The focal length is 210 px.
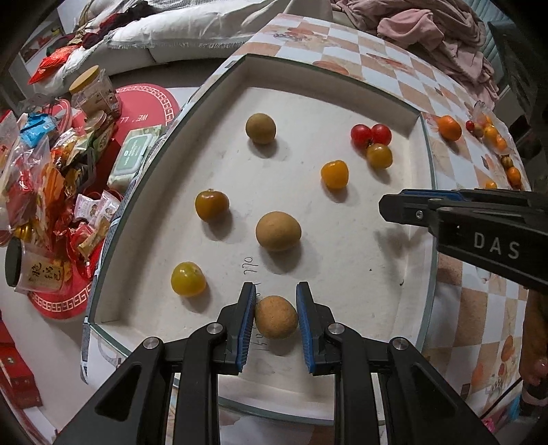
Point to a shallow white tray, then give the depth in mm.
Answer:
(425, 144), 153 mm

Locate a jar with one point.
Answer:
[94, 91]

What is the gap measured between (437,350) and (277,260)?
0.170m

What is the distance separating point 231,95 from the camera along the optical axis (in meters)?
0.184

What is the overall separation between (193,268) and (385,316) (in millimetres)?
136

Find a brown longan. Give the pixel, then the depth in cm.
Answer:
(275, 316), 10.3 cm

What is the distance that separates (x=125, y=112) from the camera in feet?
1.397

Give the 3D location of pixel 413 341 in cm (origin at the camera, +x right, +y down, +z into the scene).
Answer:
(9.1, 7.1, 10.4)

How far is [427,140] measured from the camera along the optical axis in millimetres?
150

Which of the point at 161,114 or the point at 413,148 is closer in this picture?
the point at 413,148

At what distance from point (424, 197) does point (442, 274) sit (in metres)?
0.104

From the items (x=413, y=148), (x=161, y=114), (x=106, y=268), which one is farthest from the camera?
(x=161, y=114)

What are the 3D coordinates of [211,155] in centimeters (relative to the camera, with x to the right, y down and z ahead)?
(-5.4, -6.5, 16.1)

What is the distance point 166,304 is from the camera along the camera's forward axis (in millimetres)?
125

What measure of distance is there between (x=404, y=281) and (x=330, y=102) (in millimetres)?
193

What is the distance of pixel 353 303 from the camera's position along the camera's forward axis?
133 millimetres

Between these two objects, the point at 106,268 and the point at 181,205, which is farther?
the point at 181,205

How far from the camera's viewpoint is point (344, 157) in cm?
16.9

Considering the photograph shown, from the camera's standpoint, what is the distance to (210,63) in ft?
3.246

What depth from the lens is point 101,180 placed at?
30.4 cm
